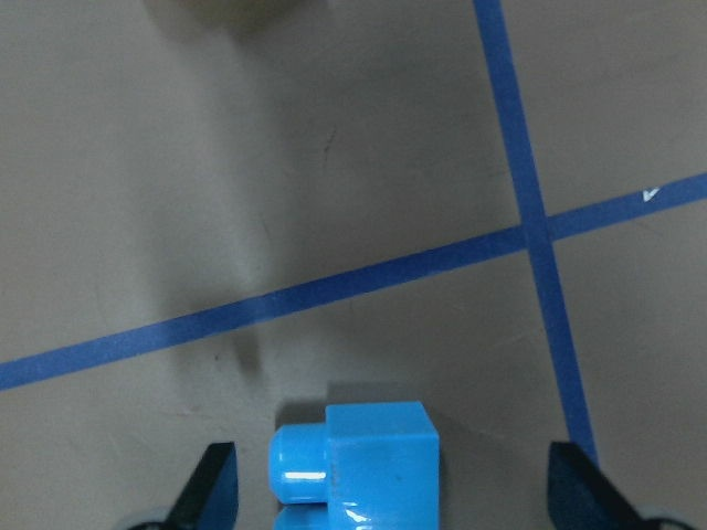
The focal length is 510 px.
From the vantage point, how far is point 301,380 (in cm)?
19.7

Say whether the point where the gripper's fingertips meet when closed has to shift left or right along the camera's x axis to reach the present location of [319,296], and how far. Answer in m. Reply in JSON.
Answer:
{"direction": "left", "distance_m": 0.026}

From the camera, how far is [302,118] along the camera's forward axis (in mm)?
186

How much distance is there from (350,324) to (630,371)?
115 millimetres

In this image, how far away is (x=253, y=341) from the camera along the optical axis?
0.194m

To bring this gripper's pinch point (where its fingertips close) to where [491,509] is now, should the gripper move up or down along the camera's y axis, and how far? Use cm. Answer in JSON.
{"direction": "down", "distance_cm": 4.1}

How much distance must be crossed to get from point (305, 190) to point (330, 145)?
1.9 centimetres

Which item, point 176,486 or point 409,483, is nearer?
point 409,483

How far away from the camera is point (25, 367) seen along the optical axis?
188 millimetres

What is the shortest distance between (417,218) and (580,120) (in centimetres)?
7.2

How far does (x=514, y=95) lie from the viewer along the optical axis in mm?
190

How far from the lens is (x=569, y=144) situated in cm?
19.4

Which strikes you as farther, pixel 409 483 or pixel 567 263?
pixel 567 263

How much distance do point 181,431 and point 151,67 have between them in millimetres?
134

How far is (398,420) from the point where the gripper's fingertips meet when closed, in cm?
2.4

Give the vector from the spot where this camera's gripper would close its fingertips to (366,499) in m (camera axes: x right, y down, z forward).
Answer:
(-0.009, 0.021, 0.013)

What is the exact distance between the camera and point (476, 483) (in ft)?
0.677

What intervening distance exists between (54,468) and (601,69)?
0.255 meters

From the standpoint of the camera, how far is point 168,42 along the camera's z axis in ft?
0.590

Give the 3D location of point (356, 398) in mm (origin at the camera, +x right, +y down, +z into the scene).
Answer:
(0, 51, 199)

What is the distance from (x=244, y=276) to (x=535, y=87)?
129 mm

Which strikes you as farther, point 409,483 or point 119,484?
point 119,484

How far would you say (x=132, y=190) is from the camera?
18.5cm

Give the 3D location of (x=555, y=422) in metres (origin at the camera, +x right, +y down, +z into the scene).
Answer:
(0.080, 0.062, 0.206)

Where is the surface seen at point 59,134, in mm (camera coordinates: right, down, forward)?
(-105, -47, 180)
